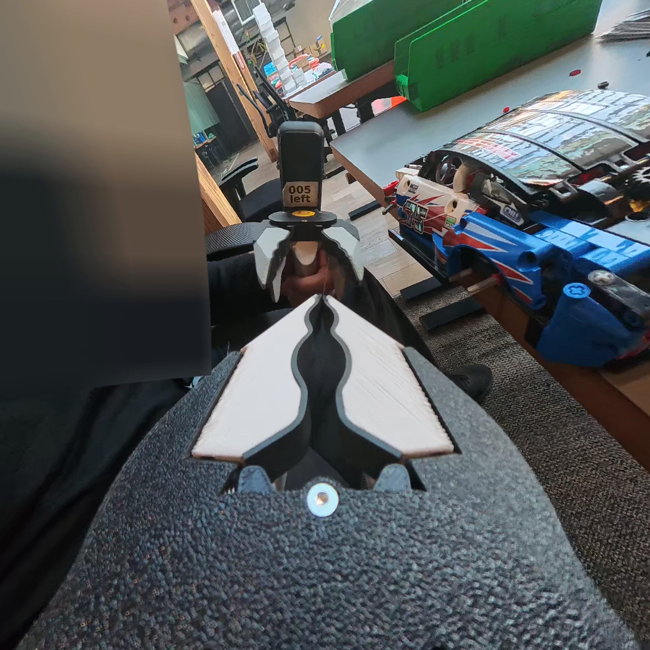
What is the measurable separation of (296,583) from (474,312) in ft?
3.567

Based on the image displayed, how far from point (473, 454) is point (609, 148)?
0.156 metres

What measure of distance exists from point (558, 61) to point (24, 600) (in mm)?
811

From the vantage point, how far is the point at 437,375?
86 millimetres

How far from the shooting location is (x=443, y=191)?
184mm

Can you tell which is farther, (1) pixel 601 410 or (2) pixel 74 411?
(2) pixel 74 411

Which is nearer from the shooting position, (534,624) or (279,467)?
(534,624)

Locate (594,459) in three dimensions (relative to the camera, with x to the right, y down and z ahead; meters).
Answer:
(0.598, 0.299, 0.605)

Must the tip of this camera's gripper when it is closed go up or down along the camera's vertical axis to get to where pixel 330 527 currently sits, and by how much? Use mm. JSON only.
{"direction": "down", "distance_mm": 51}

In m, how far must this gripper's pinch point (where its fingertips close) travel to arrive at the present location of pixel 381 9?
0.789

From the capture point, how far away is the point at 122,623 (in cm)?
3.8

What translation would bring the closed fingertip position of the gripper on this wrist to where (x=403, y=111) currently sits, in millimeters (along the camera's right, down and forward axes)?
(164, -434, 420)

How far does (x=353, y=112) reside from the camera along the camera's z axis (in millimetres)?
2012

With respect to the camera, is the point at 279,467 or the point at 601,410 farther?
the point at 601,410

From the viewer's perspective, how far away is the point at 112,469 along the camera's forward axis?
207 millimetres

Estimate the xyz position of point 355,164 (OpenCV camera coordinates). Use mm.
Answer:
(51, -273, 463)

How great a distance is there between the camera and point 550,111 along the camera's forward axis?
15.1 centimetres

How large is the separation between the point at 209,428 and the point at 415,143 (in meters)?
0.488

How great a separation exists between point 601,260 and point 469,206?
79 millimetres

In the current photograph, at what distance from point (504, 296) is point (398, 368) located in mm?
123

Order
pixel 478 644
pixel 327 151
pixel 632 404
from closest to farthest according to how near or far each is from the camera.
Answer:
pixel 478 644 → pixel 632 404 → pixel 327 151

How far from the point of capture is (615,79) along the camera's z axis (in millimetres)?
298

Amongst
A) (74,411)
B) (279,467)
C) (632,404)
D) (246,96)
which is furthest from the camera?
(246,96)

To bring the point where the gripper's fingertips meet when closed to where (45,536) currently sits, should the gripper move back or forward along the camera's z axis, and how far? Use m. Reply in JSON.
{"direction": "forward", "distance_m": 0.024}

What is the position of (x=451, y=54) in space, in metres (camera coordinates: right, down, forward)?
(0.209, -0.445, 0.449)

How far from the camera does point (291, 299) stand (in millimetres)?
316

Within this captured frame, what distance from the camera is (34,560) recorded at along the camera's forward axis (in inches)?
6.76
